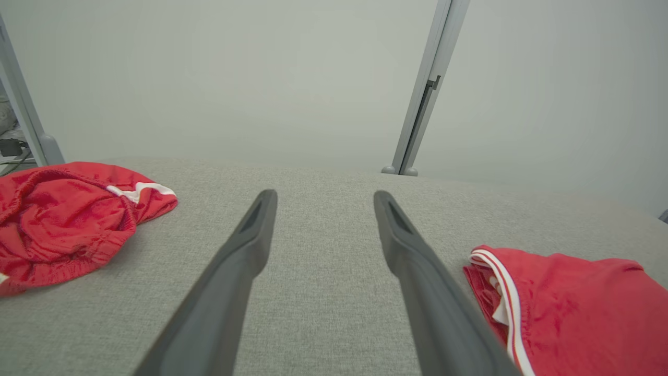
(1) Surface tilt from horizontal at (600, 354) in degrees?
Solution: 28
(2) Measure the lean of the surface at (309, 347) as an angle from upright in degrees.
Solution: 90
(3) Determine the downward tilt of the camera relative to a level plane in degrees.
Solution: 32
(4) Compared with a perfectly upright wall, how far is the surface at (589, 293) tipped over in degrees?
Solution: 70
